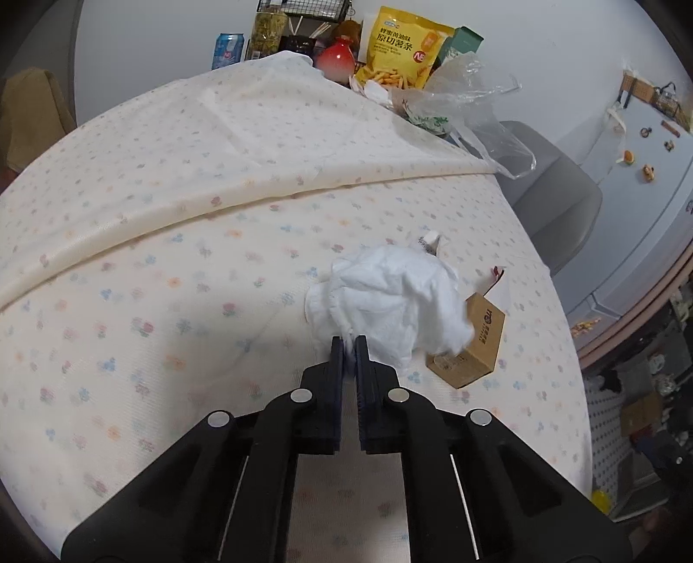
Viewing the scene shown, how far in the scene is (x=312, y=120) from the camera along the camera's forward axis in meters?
0.322

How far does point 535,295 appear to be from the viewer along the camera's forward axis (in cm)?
23.0

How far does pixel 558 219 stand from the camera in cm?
50.2

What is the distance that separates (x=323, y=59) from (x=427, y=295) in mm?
679

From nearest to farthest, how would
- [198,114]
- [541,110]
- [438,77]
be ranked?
[198,114] < [438,77] < [541,110]

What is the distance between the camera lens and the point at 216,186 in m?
0.151

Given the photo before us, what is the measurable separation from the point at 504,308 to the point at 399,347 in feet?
0.408

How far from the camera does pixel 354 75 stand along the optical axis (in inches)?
22.01

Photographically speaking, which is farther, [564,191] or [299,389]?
[564,191]

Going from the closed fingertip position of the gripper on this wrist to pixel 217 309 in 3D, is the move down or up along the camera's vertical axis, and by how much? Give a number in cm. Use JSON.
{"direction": "up", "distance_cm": 1.8}

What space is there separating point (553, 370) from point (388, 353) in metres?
0.172

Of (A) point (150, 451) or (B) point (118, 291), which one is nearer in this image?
(A) point (150, 451)

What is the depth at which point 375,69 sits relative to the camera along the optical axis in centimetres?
54.0

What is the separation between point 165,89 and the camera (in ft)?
0.994

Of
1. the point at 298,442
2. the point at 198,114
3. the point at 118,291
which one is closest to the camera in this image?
the point at 298,442

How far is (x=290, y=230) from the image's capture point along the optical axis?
0.174 metres

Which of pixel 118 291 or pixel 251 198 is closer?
pixel 118 291

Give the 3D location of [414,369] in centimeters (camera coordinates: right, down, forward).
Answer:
(3.8, 5.1, 13.8)

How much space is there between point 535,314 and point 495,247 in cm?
8.6

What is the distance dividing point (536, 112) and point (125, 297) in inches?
48.77

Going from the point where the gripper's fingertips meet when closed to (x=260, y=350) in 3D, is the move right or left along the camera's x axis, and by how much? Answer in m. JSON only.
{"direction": "left", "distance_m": 0.041}

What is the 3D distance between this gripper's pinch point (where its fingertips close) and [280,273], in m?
0.057

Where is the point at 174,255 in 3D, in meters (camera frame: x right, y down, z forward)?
(-0.101, -0.013, 0.133)

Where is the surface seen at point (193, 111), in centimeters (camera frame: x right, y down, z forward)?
(-19.6, -21.4, 25.2)

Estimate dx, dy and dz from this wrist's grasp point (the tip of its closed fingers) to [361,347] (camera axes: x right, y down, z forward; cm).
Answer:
(0.6, -0.5, -2.0)

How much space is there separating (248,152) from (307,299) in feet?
0.558

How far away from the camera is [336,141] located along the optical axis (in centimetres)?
29.2
